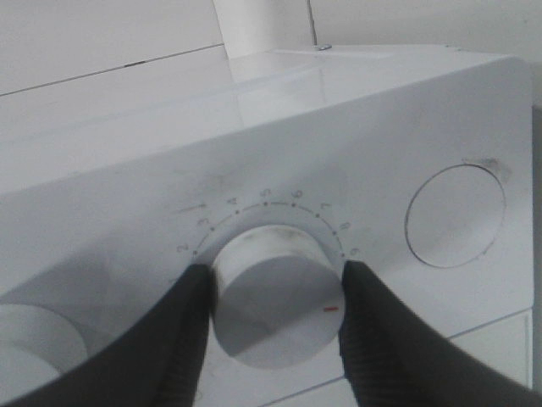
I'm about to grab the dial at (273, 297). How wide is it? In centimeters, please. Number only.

3.3

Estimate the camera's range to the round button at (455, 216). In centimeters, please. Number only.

13.5

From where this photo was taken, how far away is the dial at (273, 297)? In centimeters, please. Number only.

10.7

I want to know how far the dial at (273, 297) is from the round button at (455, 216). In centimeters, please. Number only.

6.7

